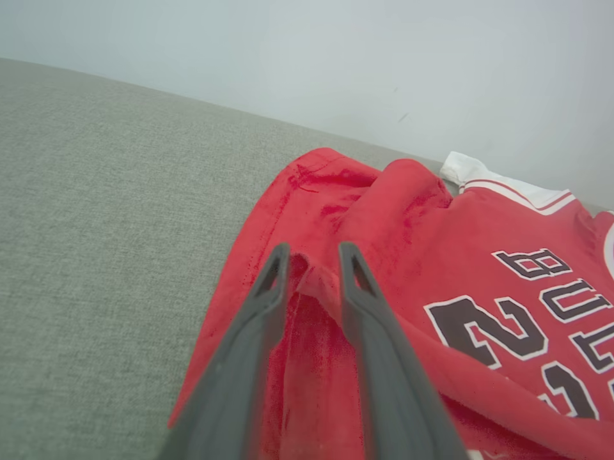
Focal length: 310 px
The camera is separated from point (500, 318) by 20 cm.
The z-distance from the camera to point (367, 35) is 44 cm.
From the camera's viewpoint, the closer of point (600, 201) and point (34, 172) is point (34, 172).
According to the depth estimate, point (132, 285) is 15 cm from the camera.
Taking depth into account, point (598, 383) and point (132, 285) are 28 cm apart.
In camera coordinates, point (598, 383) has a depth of 18 cm.
